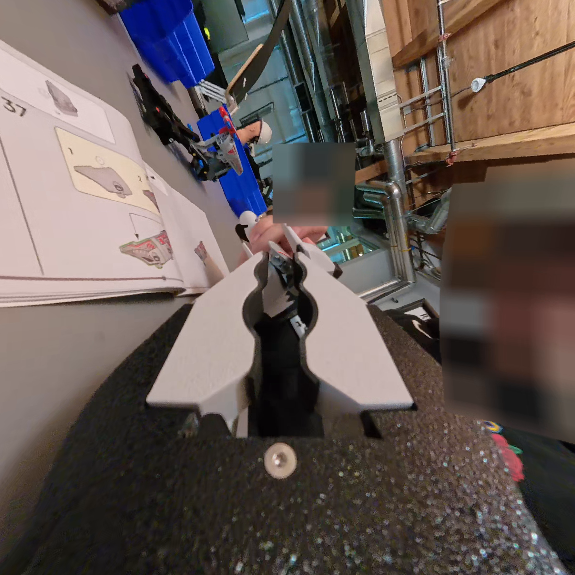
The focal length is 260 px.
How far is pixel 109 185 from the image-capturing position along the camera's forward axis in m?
0.144

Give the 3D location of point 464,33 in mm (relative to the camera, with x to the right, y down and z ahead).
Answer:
(1889, -2721, 2758)

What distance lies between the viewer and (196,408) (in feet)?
0.208

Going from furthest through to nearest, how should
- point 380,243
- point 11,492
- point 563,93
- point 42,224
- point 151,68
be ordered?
1. point 380,243
2. point 563,93
3. point 151,68
4. point 42,224
5. point 11,492

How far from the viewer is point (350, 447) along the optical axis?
53 millimetres

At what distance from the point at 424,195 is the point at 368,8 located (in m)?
2.498

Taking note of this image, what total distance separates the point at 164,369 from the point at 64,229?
0.090m

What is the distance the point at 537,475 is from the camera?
10.73 inches

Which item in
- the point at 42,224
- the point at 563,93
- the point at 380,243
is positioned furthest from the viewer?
the point at 380,243

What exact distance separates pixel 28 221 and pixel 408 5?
16.789ft

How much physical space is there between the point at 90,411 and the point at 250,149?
3.705 meters

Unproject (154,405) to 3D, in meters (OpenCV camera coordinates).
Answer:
(-0.032, 0.029, 0.063)

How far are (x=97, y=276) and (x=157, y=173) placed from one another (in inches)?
7.63

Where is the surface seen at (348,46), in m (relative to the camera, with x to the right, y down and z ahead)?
(1.093, -4.268, 4.540)

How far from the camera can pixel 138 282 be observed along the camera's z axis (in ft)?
0.453

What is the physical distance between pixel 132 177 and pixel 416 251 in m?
4.834

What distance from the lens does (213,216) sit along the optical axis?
460 mm

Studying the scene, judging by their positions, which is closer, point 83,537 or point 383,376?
point 83,537

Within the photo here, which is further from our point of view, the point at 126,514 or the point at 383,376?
the point at 383,376

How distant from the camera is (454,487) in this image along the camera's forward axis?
0.049 m

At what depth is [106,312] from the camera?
4.96 inches

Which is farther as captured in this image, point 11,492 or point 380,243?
point 380,243

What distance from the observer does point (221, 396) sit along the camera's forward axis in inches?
2.60
